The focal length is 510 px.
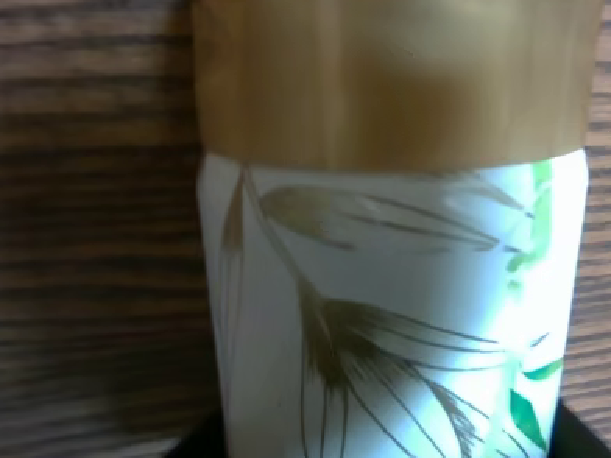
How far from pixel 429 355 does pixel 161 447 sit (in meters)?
0.066

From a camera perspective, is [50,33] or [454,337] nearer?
[454,337]

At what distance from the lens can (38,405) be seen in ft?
0.323

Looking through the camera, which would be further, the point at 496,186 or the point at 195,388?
the point at 195,388

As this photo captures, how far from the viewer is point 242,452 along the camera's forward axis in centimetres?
6.8

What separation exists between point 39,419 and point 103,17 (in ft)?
0.234

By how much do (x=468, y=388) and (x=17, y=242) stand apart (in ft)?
0.253

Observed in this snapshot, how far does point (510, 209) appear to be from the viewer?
58 millimetres

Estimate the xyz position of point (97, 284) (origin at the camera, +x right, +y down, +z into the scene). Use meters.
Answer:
(-0.036, 0.010, 0.094)

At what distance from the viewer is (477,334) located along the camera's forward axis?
58mm

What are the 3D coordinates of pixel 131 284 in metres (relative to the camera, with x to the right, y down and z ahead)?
(-0.030, 0.010, 0.095)

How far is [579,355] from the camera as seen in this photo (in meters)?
0.101

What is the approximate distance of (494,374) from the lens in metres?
0.059

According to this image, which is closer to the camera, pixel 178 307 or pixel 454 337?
pixel 454 337

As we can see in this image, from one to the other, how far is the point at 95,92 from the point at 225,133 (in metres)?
0.032

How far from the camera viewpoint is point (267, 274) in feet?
0.207

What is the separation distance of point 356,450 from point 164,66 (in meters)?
0.066

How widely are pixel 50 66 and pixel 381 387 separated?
0.071 metres

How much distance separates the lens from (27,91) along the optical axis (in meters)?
0.088

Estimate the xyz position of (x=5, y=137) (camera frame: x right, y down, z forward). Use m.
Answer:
(-0.047, -0.014, 0.089)

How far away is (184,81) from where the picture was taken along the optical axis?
0.288 ft
